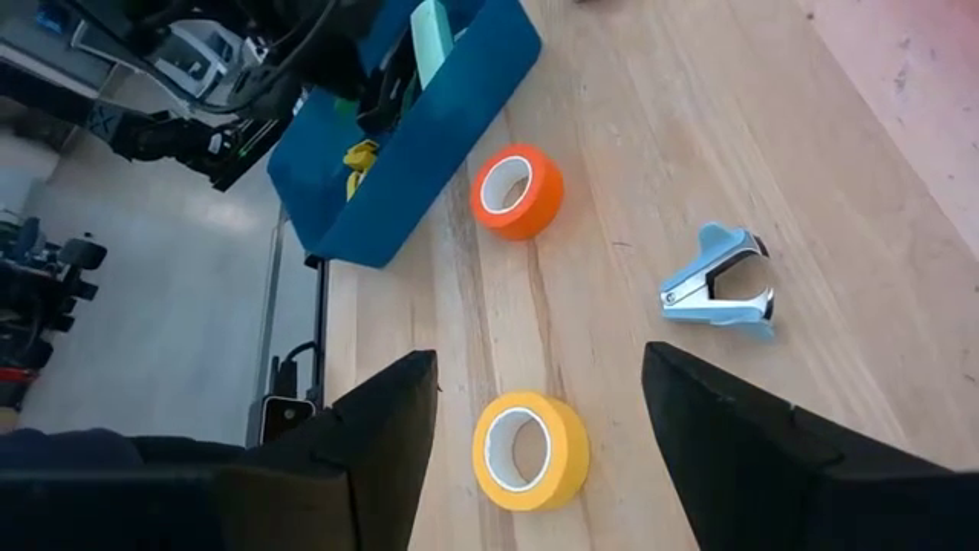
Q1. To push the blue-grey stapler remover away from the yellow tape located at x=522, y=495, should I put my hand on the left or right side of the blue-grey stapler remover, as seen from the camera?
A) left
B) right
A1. A) left

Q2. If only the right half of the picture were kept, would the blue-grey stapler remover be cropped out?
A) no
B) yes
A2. A) no

